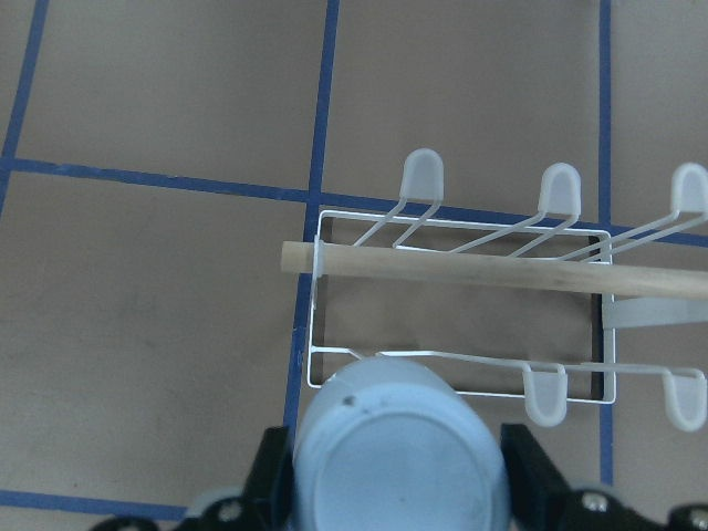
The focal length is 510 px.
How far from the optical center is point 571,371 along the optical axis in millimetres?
393

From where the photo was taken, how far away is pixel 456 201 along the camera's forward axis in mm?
410

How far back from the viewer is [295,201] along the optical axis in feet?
1.319

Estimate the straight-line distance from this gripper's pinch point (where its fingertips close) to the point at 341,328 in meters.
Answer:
0.228

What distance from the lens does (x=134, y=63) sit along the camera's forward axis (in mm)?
413

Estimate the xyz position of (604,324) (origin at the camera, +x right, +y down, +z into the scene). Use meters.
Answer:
(0.192, 0.046, 0.397)

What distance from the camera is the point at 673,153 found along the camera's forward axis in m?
0.430

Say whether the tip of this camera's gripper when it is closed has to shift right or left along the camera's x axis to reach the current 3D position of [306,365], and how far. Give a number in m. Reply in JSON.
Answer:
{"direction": "left", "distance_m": 0.048}

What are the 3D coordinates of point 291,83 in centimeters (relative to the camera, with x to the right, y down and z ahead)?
(-5.3, -14.8, 41.9)

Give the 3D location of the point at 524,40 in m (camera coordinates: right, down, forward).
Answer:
(0.144, -0.193, 0.439)

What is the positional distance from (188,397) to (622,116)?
0.414 m

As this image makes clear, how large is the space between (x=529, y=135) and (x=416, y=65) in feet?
0.361

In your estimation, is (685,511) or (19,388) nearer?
(685,511)

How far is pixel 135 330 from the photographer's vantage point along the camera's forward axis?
1.239 feet

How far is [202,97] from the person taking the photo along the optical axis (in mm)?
412

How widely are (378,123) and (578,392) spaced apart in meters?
0.261

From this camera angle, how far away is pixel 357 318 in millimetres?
389

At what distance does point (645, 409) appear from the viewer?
1.285 ft

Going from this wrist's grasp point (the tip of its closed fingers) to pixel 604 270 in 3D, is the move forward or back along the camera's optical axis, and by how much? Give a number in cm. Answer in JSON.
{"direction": "forward", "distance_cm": 6.5}

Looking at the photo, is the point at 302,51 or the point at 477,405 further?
the point at 302,51

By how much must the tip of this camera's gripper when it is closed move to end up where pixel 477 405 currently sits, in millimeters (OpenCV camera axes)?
(78, 46, 223)

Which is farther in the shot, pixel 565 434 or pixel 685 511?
pixel 565 434

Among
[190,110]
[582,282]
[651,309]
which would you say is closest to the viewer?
[582,282]

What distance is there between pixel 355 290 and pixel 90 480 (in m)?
0.230

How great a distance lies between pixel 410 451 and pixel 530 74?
387mm

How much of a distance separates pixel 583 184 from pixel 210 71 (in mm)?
316

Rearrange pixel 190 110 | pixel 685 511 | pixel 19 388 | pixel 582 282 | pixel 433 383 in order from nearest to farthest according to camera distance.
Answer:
pixel 685 511, pixel 433 383, pixel 582 282, pixel 19 388, pixel 190 110
